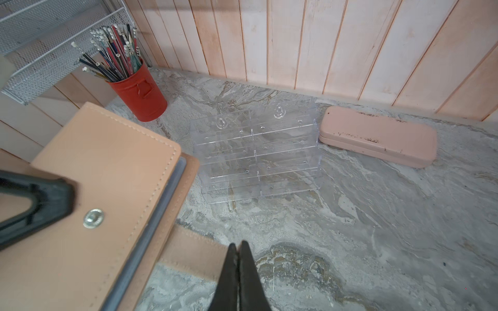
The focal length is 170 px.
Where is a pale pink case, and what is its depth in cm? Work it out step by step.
Location: (377, 137)
Endpoints: (374, 157), (383, 115)
Apparent span = sqrt((383 - 374)**2 + (157 - 115)**2) = 43 px
True span ~ 7.3 cm
Depth = focal length * true span / apparent span = 170 * 7.3 / 43 = 28.9 cm
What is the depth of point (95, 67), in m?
0.344
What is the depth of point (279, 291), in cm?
23.1
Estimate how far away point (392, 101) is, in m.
0.374
